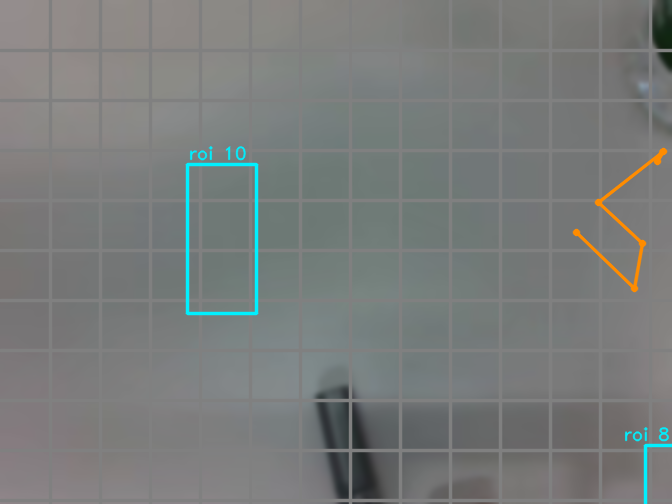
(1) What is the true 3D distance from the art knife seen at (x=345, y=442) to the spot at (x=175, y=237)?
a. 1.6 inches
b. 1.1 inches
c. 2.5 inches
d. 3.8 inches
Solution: d
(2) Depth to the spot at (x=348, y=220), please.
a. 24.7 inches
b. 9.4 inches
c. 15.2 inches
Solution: b
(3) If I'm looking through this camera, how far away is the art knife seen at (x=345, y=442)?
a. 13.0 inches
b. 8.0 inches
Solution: b
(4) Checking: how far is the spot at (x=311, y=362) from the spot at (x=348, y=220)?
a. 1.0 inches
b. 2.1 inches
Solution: b
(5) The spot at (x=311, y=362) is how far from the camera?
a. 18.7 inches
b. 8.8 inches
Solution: b
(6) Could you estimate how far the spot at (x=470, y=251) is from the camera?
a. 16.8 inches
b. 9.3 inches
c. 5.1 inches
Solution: b
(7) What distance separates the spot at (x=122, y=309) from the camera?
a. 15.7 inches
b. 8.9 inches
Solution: b
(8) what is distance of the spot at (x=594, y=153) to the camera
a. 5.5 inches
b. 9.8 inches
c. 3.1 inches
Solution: b
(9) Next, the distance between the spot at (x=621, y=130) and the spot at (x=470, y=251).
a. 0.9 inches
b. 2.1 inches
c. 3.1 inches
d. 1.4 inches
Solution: c
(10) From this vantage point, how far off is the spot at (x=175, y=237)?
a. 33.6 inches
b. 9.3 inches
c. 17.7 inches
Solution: b
